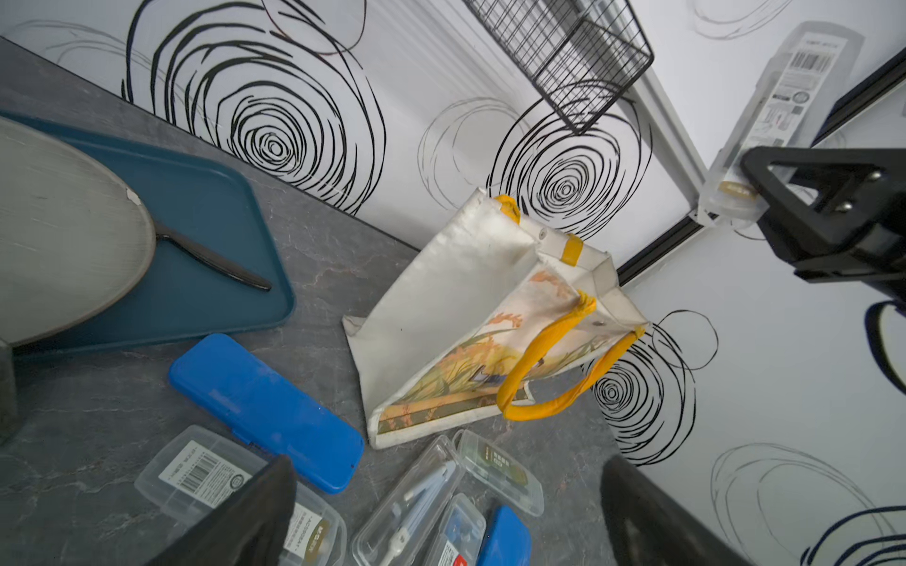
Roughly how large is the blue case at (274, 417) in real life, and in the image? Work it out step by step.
True size ≈ 15.9 cm
Opposite edges: (186, 352), (352, 474)
Size in the image = √((352 − 186)² + (474 − 352)²) = 206 px
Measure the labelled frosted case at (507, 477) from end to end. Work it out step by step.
True size ≈ 13.7 cm
Opposite edges: (454, 436), (543, 505)
Size in the image = √((543 − 454)² + (505 − 436)²) = 113 px
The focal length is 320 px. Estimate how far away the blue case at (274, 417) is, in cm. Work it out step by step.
Distance from the camera = focal length × true size / size in the image = 320 × 15.9 / 206 = 24.7 cm
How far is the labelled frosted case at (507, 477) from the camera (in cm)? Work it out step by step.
Distance from the camera = focal length × true size / size in the image = 320 × 13.7 / 113 = 38.8 cm
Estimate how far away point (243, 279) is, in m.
0.317
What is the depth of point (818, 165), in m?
0.214
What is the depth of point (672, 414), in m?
0.648
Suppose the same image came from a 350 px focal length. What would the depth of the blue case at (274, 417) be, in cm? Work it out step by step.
Distance from the camera = focal length × true size / size in the image = 350 × 15.9 / 206 = 27.0 cm
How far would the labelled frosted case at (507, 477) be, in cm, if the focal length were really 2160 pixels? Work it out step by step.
Distance from the camera = focal length × true size / size in the image = 2160 × 13.7 / 113 = 261.9 cm
